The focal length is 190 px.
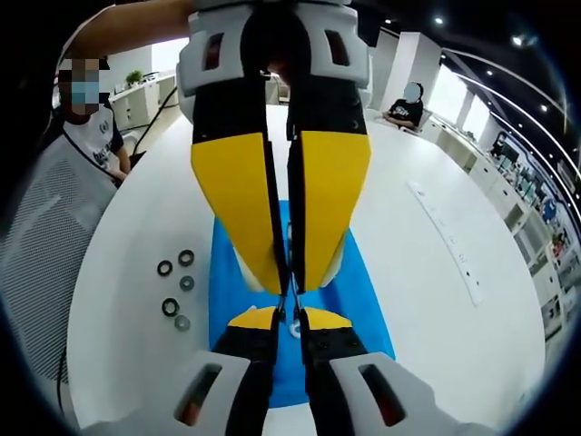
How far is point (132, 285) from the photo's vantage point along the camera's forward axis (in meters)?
0.14

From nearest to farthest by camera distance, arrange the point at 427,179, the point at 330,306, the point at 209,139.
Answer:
the point at 209,139 < the point at 330,306 < the point at 427,179

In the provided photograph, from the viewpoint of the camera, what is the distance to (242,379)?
4.5 cm

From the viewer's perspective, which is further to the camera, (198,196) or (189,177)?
(189,177)

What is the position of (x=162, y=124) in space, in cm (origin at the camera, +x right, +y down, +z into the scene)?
(-196.9, -147.8, 216.2)

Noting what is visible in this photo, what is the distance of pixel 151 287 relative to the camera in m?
0.15

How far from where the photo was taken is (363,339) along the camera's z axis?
126mm

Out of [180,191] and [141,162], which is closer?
[180,191]

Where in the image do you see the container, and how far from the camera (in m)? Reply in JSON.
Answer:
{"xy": [369, 308], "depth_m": 0.128}

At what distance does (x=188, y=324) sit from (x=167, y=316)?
23mm

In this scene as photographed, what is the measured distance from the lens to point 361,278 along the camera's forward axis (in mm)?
142

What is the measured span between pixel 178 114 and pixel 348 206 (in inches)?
141.41

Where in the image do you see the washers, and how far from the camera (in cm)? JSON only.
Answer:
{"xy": [187, 283], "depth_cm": 16.3}

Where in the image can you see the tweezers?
(294, 289)

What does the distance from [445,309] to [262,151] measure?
11.06 inches

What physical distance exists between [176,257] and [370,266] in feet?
0.73

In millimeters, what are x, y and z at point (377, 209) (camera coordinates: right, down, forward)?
(135, -20, 284)

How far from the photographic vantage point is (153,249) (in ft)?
0.59

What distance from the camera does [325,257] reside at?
2.13 inches

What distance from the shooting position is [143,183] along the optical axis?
0.25 m
